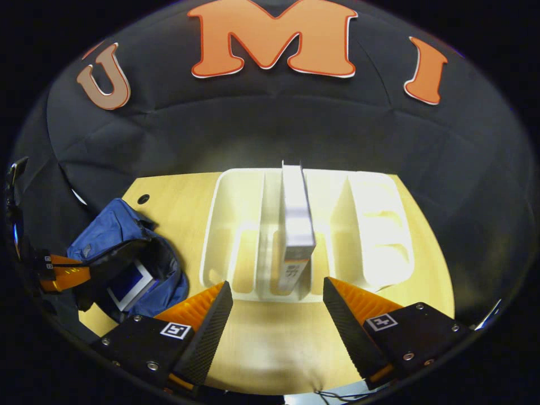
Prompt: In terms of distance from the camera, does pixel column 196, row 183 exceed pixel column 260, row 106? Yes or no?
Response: Yes.

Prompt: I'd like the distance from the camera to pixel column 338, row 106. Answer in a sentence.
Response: In this image, the depth of pixel column 338, row 106 is roughly 37.8cm.

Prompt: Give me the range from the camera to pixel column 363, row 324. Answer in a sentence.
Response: The camera sees pixel column 363, row 324 at a depth of 6.5cm.

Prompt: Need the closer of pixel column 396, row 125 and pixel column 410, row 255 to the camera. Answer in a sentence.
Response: Of pixel column 396, row 125 and pixel column 410, row 255, the shallower in depth is pixel column 410, row 255.

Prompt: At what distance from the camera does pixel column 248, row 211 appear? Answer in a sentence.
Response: The distance between the lens and pixel column 248, row 211 is 42.8cm.

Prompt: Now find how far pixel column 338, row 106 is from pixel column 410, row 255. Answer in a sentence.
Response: The direct distance between pixel column 410, row 255 and pixel column 338, row 106 works out to 41.8cm.

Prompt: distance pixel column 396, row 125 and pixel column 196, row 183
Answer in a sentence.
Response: From pixel column 396, row 125 to pixel column 196, row 183 it is 71.0cm.

